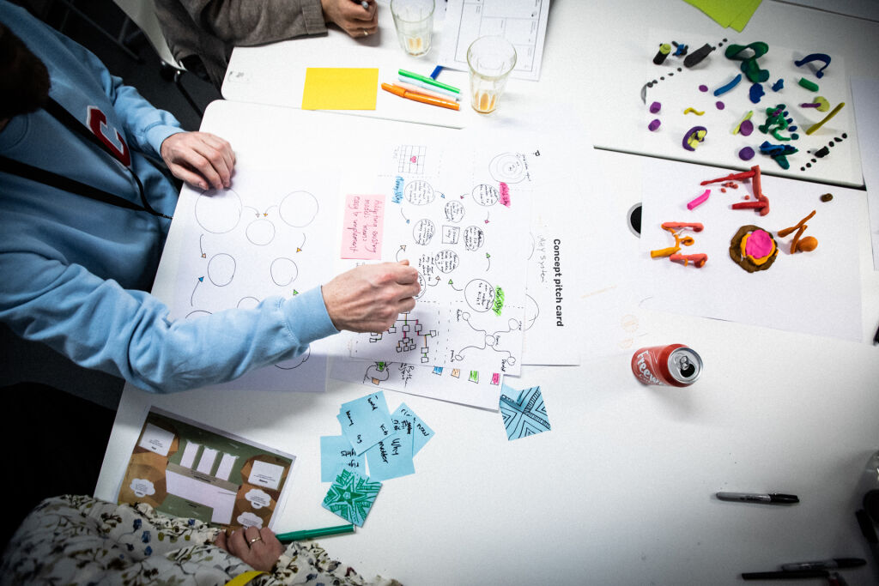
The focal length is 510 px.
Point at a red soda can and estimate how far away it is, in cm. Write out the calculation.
Position in the image: (667, 365)
Edge pixels: (632, 364), (701, 366)
Apparent size = √((701 - 632)² + (366 - 364)²) = 69 px
Actual size ≈ 10.2 cm
Depth = focal length · actual size / apparent size = 510 · 10.2 / 69 = 75.4 cm
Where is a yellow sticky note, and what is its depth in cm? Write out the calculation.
Position in the image: (340, 87)
Edge pixels: (302, 93), (378, 86)
Apparent size = √((378 - 302)² + (93 - 86)²) = 76 px
Actual size ≈ 14.3 cm
Depth = focal length · actual size / apparent size = 510 · 14.3 / 76 = 96.0 cm
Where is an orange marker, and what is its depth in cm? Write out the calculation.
Position in the image: (420, 97)
Edge pixels: (381, 86), (459, 108)
Apparent size = √((459 - 381)² + (108 - 86)²) = 81 px
Actual size ≈ 15.0 cm
Depth = focal length · actual size / apparent size = 510 · 15.0 / 81 = 94.4 cm
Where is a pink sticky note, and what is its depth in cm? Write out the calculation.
Position in the image: (363, 226)
Edge pixels: (360, 258), (366, 195)
Apparent size = √((366 - 360)² + (258 - 195)²) = 63 px
Actual size ≈ 10.8 cm
Depth = focal length · actual size / apparent size = 510 · 10.8 / 63 = 87.4 cm
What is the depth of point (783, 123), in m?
0.921
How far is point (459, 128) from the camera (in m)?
0.936
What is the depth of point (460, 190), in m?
0.881
